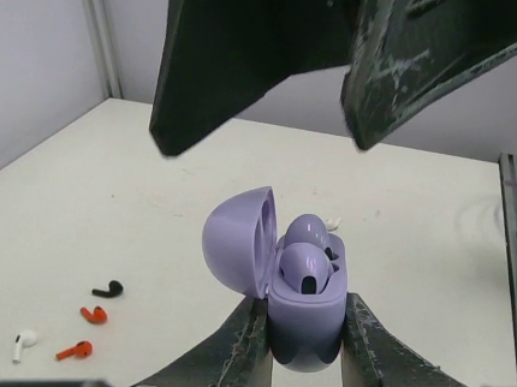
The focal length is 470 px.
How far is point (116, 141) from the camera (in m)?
0.747
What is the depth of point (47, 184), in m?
0.645
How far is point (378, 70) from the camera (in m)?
0.111
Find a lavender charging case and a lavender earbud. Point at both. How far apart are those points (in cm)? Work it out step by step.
Lavender charging case: at (243, 251), depth ~ 11.5 cm
Lavender earbud: at (304, 266), depth ~ 12.0 cm
Difference across the image ~ 1.5 cm
Depth difference = 12.0 - 11.5 = 0.5 cm
Total distance = sqrt(difference across the image**2 + depth difference**2) = sqrt(1.5**2 + 0.5**2) = 1.6 cm
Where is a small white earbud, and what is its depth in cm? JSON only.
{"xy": [27, 338], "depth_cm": 43.6}
